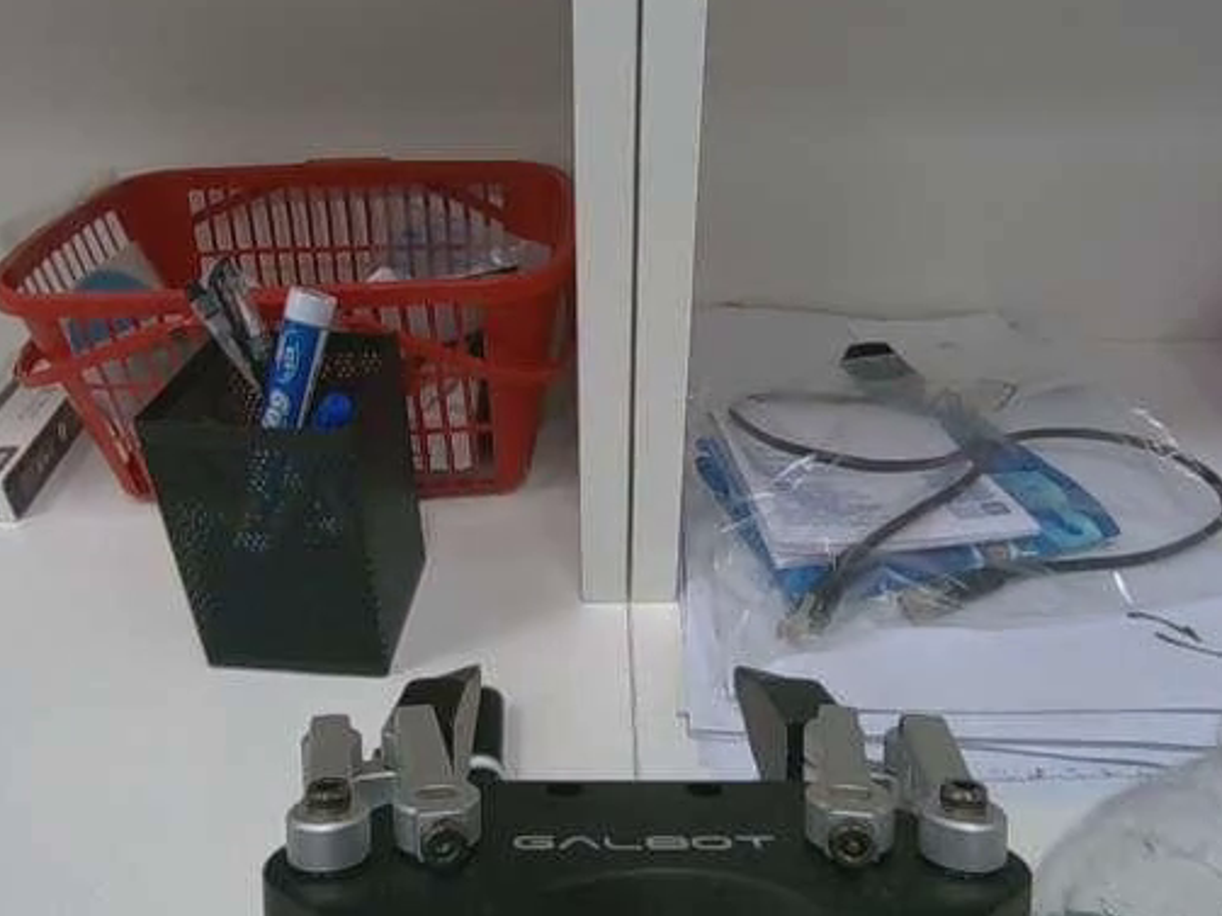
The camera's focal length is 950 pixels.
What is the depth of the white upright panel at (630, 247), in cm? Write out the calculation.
Actual size ≈ 3.8 cm
Edge pixels: (576, 247), (696, 247)
Size in pixels = 696 - 576 = 120 px
Depth = focal length × actual size / size in pixels = 950 × 3.8 / 120 = 30.1 cm
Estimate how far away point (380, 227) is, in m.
0.529
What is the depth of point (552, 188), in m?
0.491
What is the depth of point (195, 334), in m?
0.376
